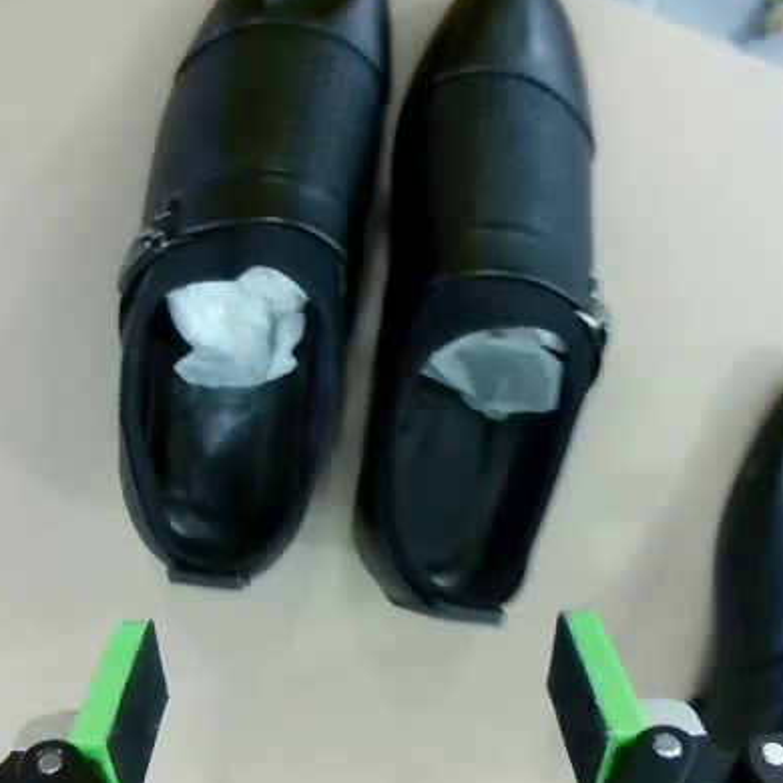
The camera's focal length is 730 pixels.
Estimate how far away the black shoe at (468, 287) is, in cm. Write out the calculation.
Physical size ~ 7.3 cm
Edges: (390, 280), (596, 301)
Size in the image = sqrt((596 - 390)**2 + (301 - 280)**2) = 207 px
Distance from the camera = focal length * physical size / size in the image = 730 * 7.3 / 207 = 25.7 cm
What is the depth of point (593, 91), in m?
0.30
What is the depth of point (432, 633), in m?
0.34
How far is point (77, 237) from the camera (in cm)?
29.3
